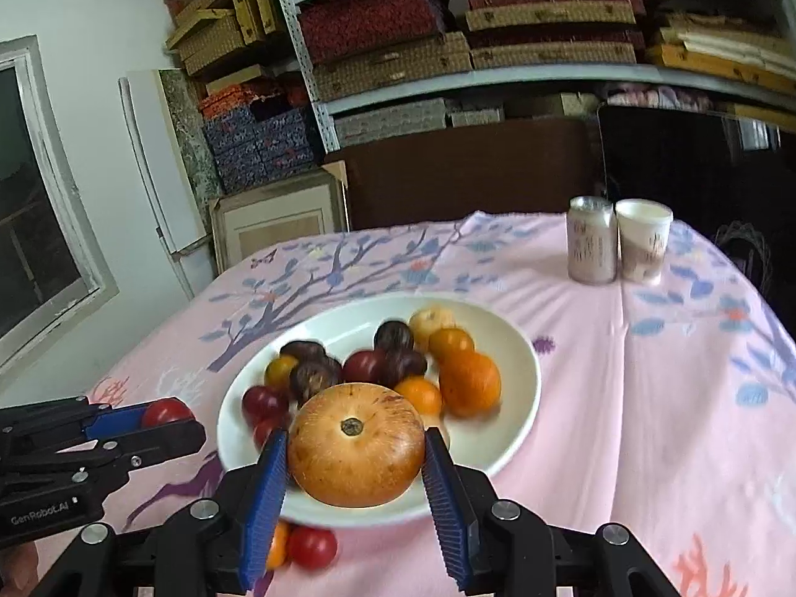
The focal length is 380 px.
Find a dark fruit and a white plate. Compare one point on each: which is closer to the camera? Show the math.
Dark fruit: pixel (393, 334), depth ≈ 32.8 cm
White plate: pixel (486, 443), depth ≈ 24.2 cm
Compare the depths: 24.2 < 32.8
Answer: white plate
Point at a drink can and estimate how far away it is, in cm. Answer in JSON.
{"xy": [593, 228], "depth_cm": 35.1}
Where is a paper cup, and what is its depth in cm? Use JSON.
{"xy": [645, 222], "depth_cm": 30.9}
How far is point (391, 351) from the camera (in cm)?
30.6
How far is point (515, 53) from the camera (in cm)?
82.9
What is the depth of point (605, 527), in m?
0.066
